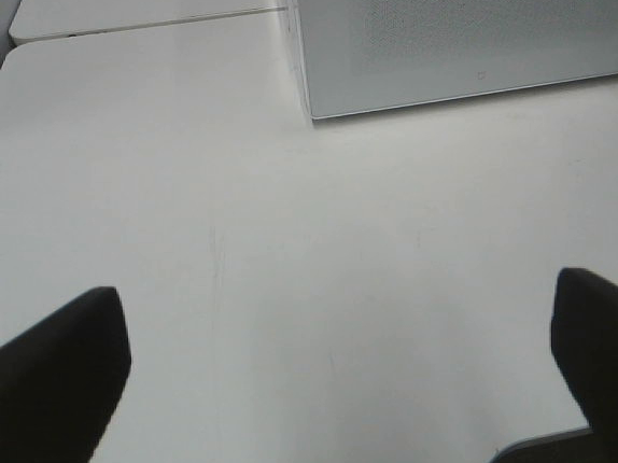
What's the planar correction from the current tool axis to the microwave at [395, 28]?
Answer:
Right by 51 millimetres / up by 36 millimetres.
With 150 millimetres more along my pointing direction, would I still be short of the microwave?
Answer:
Yes.
